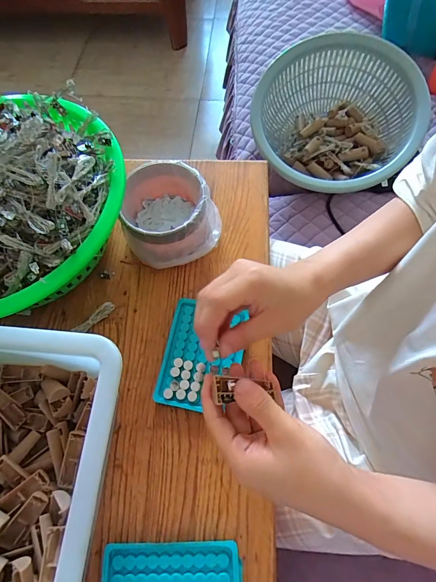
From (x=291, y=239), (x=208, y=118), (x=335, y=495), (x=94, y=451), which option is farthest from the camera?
(x=208, y=118)

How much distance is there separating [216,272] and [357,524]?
0.326 meters

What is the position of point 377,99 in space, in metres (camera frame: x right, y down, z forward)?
(0.299, -0.361, 0.625)

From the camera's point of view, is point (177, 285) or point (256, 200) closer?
point (177, 285)

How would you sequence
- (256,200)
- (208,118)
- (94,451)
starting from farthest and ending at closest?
(208,118) → (256,200) → (94,451)

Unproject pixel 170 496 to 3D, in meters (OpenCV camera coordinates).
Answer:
(-0.052, 0.221, 0.371)

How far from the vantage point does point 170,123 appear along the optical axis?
1.319 m

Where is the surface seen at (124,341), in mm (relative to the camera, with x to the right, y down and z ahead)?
(-123, 65, 438)

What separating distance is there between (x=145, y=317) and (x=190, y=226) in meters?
0.137

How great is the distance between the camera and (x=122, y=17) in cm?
136.1

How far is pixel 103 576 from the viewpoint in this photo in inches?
13.25

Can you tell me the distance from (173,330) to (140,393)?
8.6cm

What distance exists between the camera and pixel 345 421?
16.17 inches

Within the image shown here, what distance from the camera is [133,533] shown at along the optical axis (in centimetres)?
35.7

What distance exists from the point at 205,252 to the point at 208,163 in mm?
173

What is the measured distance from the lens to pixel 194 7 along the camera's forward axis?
154.0cm

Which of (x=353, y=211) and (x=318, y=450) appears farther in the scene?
(x=353, y=211)

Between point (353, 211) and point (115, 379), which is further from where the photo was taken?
point (353, 211)

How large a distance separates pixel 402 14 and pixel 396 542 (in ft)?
2.985

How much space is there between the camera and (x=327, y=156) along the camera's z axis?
2.022 feet

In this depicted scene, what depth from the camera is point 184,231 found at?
16.19 inches

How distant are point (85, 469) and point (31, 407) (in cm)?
12.5

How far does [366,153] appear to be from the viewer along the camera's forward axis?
0.599m
